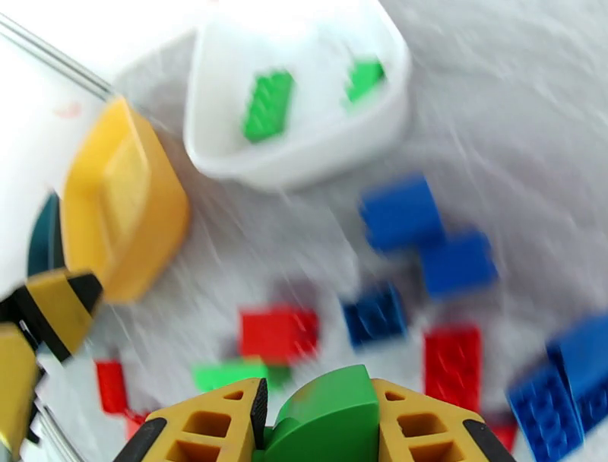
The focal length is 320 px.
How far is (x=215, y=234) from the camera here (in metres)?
0.263

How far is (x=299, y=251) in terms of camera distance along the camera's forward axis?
225mm

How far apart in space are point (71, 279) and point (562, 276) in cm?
29.3

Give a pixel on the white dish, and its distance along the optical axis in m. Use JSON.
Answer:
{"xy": [305, 163], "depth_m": 0.199}

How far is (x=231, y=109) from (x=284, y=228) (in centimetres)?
12.4

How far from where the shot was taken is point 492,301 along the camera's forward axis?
16.2cm

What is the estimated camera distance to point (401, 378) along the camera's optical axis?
0.173 metres

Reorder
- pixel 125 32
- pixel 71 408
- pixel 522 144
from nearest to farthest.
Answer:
pixel 522 144, pixel 71 408, pixel 125 32

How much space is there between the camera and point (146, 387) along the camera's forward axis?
259 millimetres

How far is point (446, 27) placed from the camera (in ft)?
0.721

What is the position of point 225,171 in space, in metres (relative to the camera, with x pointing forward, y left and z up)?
(0.186, 0.052, 0.037)

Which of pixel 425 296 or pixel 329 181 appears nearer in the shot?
pixel 425 296

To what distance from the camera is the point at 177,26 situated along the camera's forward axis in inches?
15.48

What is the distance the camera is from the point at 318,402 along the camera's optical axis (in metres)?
0.064

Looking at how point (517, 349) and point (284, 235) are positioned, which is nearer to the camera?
point (517, 349)

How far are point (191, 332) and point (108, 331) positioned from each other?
0.154 m

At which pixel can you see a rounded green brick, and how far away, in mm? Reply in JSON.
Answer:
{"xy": [330, 425], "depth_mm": 58}

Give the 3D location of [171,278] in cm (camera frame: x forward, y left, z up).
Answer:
(27.4, 12.9, -4.2)

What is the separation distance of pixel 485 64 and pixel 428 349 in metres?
0.214
